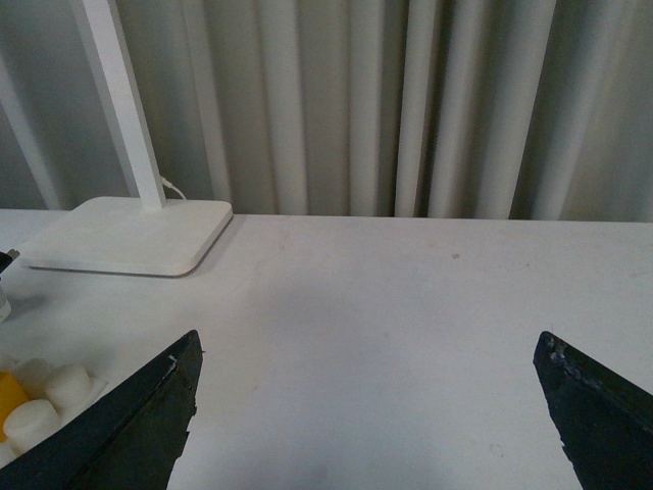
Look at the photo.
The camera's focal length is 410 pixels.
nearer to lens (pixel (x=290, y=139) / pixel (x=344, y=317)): pixel (x=344, y=317)
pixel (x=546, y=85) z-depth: 470 millimeters
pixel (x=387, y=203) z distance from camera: 570 millimeters
